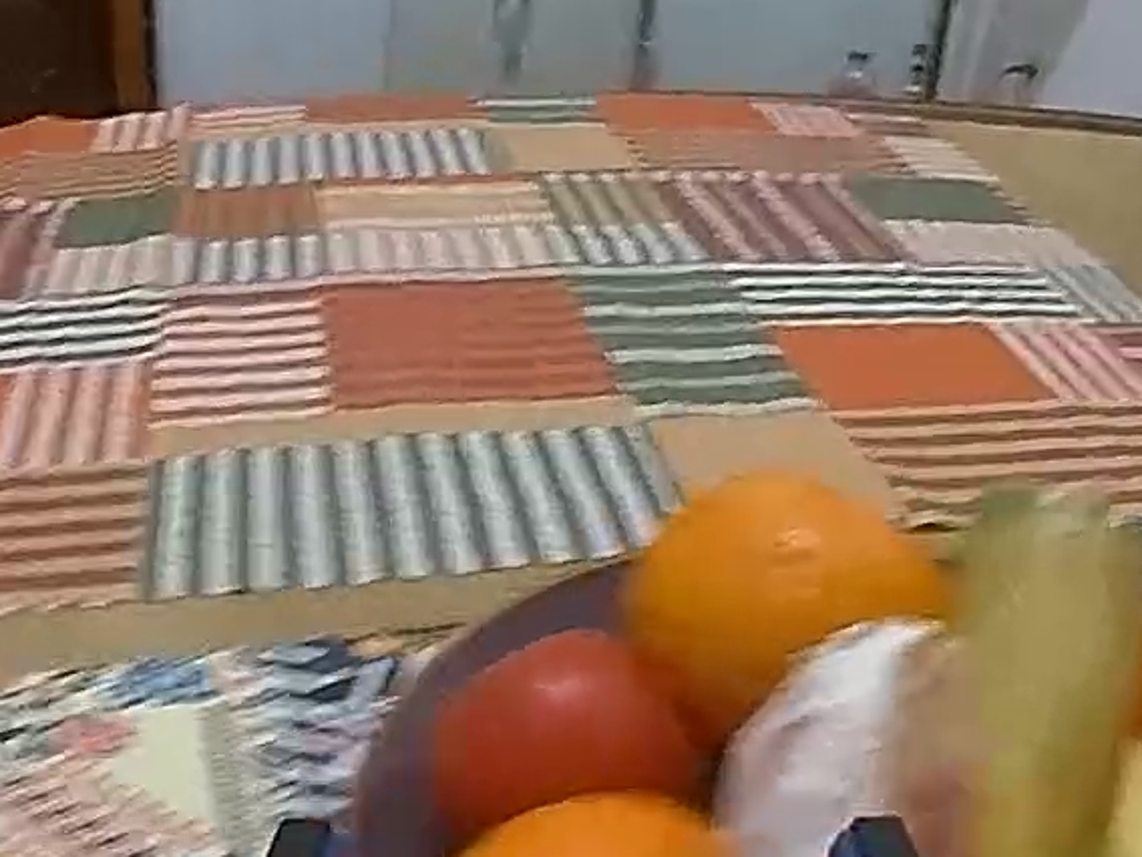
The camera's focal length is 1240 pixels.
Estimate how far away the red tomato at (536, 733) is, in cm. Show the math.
Physical size ~ 4.3 cm
Endpoints: (430, 754), (673, 708)
Apparent size = sqrt((673 - 430)**2 + (754 - 708)**2) = 247 px
Distance from the camera = focal length * physical size / apparent size = 1240 * 4.3 / 247 = 21.6 cm
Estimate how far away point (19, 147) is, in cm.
107.4
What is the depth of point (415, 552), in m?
0.626
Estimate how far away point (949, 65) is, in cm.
207.2
